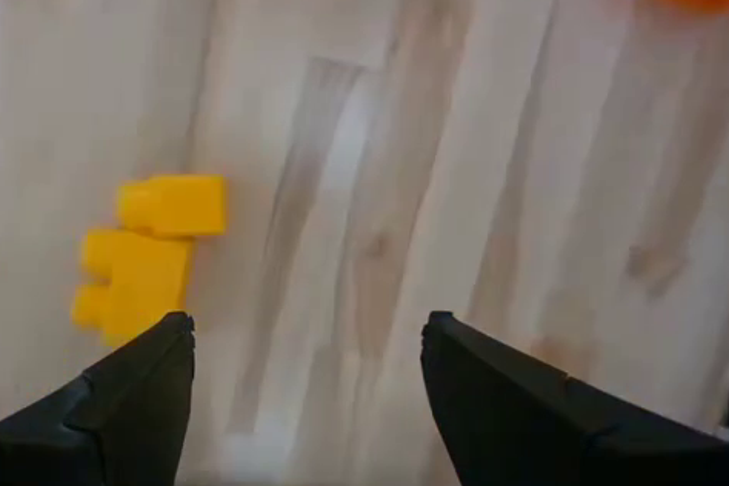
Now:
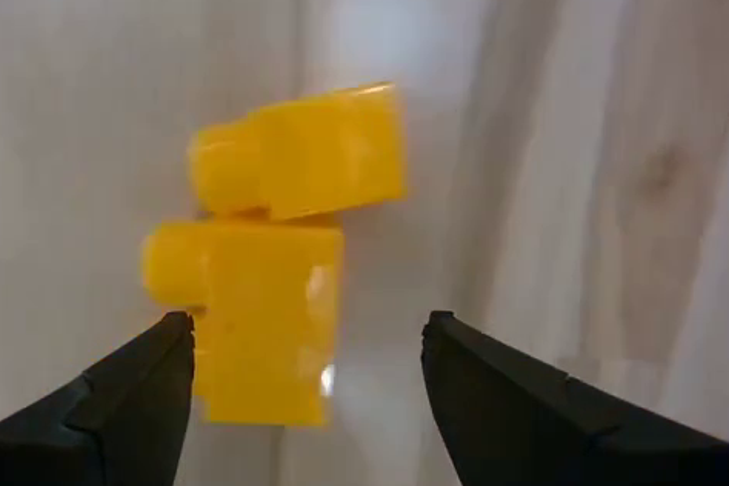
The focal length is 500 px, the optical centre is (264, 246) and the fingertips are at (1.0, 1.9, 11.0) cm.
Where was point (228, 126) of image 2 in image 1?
[140, 183]
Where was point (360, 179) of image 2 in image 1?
[199, 221]
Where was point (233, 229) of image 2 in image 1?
[132, 237]
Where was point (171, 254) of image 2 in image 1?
[97, 246]
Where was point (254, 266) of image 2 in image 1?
[140, 258]
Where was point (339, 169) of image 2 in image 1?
[189, 215]
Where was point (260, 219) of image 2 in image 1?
[148, 233]
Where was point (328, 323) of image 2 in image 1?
[175, 295]
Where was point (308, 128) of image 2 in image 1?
[178, 192]
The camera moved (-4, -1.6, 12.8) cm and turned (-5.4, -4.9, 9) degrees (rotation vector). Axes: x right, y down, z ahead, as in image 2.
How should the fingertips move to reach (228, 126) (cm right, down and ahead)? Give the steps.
Match in image 1: (140, 183)
Lens distortion: small
Corrected for the turn = (140, 183) rotated by (5.4, 4.9, -9) degrees = (171, 153)
Shift in x = 171 - 228 = -57 px
Pixels from centre = 171 - 264 = -93 px
Depth = (focal length · move right - pixels from centre · move ahead) / shift = (500 · (-4) - (-93) · 12.8) / (-57) = (-2000 - (-1190.4)) / (-57) = -809.6 / (-57) = 14.2 cm
Right of the camera = (x - centre x) · depth / focal length = (228 - 264) · 14.2 / 500 = -1.0 cm
Down from the camera = (y - centre y) · depth / focal length = (126 - 246) · 14.2 / 500 = -3.4 cm
From the fingertips = (right, down, depth) - fingertips = (-1.0, -3.4, 14.2) - (1.0, 1.9, 11.0) = (-2.0, -5.3, 3.2) cm
Between the fingers? no
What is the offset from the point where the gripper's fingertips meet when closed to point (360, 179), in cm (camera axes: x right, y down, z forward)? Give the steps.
Match in image 1: (199, 221)
Lens distortion: small
Corrected for the turn = (199, 221) rotated by (5.4, 4.9, -9) degrees = (235, 181)
Shift in x = 235 - 360 = -125 px
Pixels from centre = 235 - 264 = -29 px
Depth = (focal length · move right - pixels from centre · move ahead) / shift = (500 · (-4) - (-29) · 12.8) / (-125) = (-2000 - (-371.2)) / (-125) = -1628.8 / (-125) = 13.0 cm
Right of the camera = (x - centre x) · depth / focal length = (360 - 264) · 13.0 / 500 = 2.5 cm
Down from the camera = (y - centre y) · depth / focal length = (179 - 246) · 13.0 / 500 = -1.7 cm
From the fingertips = (right, down, depth) - fingertips = (2.5, -1.7, 13.0) - (1.0, 1.9, 11.0) = (1.5, -3.6, 2.0) cm
Between the fingers? no
